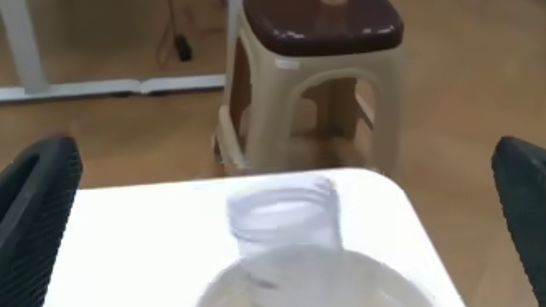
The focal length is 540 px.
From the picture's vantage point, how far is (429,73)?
1803mm

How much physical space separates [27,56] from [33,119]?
17.3cm

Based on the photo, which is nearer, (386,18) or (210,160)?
(386,18)

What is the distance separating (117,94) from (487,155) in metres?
1.07

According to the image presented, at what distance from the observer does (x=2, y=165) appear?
52.55 inches

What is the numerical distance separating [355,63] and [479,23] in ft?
4.21

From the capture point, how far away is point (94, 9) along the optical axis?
2011 mm

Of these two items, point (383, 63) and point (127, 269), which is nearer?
point (127, 269)

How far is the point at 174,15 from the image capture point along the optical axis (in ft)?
6.58

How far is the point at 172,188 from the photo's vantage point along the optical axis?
12.12 inches

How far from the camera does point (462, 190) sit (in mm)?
1386

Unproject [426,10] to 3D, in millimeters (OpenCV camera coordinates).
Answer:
(598, -557, 2149)

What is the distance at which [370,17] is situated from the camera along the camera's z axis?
1.04 metres

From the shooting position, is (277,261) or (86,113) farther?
(86,113)

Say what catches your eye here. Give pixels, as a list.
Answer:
- empty clear tube (286, 230)

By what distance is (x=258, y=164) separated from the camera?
111.1 cm

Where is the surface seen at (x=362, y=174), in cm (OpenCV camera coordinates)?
(5.4, 1.3, 33.2)

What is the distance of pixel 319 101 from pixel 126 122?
54.1 cm
